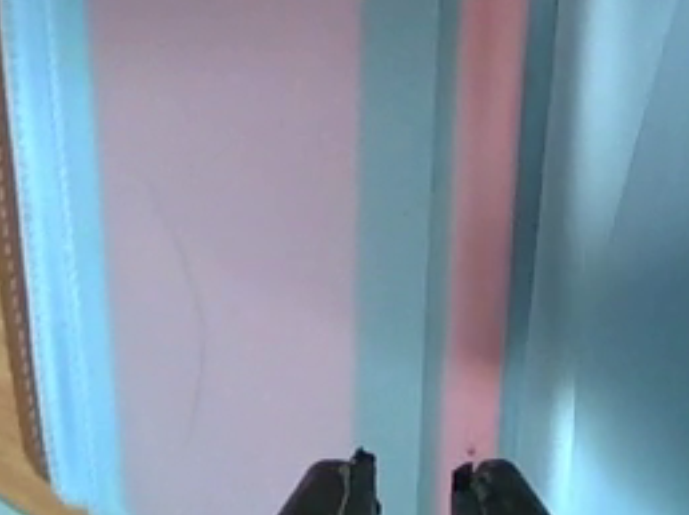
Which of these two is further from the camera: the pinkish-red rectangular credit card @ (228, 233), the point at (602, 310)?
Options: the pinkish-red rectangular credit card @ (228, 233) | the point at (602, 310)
the pinkish-red rectangular credit card @ (228, 233)
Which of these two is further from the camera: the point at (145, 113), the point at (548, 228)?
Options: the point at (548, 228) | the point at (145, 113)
the point at (145, 113)
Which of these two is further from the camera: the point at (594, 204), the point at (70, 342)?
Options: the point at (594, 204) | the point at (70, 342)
the point at (70, 342)
